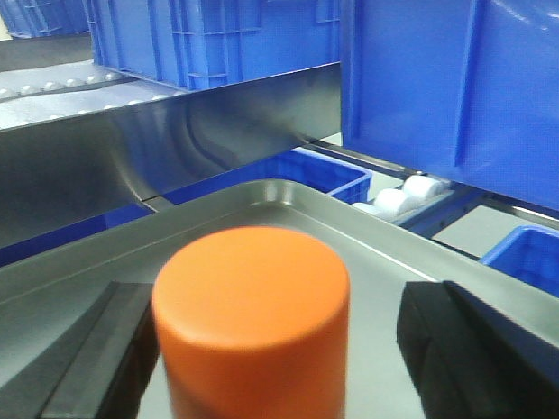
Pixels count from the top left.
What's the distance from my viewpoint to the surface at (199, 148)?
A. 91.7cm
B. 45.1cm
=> B. 45.1cm
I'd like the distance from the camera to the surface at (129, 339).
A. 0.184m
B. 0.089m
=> B. 0.089m
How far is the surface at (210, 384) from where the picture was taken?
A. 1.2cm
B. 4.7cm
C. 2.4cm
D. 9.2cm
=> D. 9.2cm
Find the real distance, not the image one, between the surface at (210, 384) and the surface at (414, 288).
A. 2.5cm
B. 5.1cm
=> B. 5.1cm
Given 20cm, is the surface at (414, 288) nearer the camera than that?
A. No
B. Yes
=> B. Yes
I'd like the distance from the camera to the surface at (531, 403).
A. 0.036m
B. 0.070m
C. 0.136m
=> B. 0.070m
